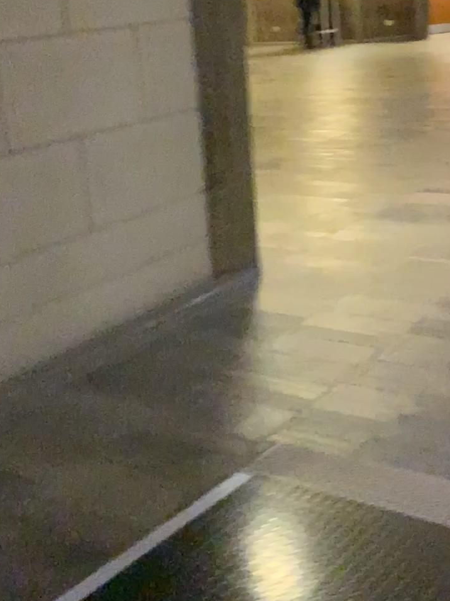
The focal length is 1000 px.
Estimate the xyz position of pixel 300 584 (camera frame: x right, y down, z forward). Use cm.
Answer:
(18, 67, 240)

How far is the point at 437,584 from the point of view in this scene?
236 centimetres

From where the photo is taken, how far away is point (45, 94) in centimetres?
384

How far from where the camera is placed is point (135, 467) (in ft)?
10.3

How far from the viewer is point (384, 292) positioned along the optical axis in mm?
4542

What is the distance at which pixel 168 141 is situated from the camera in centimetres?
452

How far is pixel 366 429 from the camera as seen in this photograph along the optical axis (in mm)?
3244

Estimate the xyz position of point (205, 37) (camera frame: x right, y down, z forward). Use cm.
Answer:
(-9, -120, 454)

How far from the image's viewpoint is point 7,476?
3118mm

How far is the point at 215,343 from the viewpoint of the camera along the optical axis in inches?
161

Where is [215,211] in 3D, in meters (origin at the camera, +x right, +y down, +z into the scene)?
(-0.05, -0.43, 4.80)

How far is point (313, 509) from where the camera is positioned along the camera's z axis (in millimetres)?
2752
